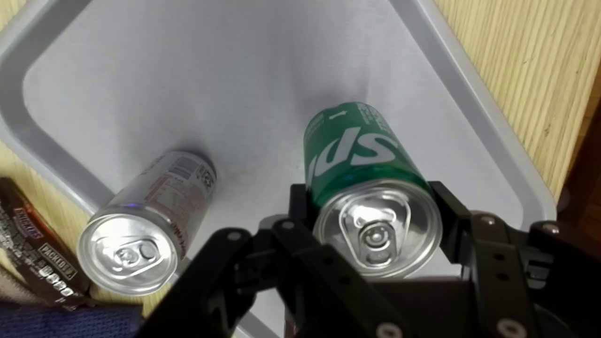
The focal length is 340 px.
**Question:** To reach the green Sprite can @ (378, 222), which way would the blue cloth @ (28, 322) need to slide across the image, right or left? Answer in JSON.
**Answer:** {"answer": "right"}

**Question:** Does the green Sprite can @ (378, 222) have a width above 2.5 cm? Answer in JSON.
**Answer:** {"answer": true}

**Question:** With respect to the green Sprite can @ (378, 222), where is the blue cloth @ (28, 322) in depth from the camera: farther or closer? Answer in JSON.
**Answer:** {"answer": "farther"}

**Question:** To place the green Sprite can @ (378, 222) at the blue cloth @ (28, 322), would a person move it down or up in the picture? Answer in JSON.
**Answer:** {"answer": "down"}

